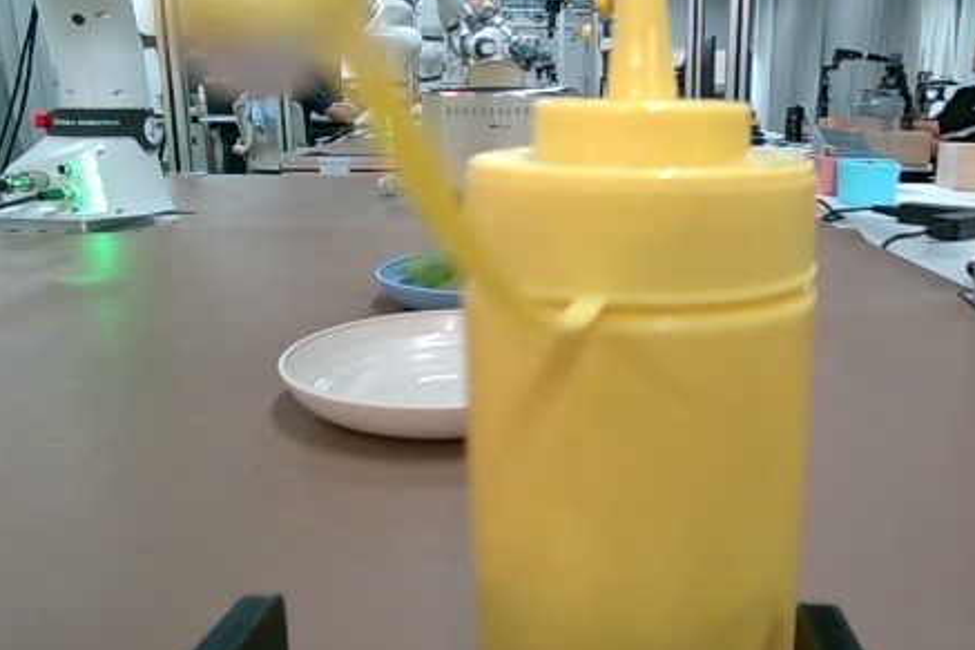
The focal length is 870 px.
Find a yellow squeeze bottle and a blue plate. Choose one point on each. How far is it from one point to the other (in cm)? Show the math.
Yellow squeeze bottle: pixel (636, 447), depth ≈ 13.0 cm
Blue plate: pixel (409, 293), depth ≈ 67.6 cm
Difference in the image plane ≈ 16.1 cm
Depth difference = 67.6 - 13.0 = 54.6 cm
Straight-line distance = √(difference in the image plane² + depth difference²) = √(16.1² + 54.6²) = 56.9 cm
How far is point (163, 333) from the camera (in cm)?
62.2
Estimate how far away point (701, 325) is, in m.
0.128
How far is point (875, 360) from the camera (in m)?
0.589
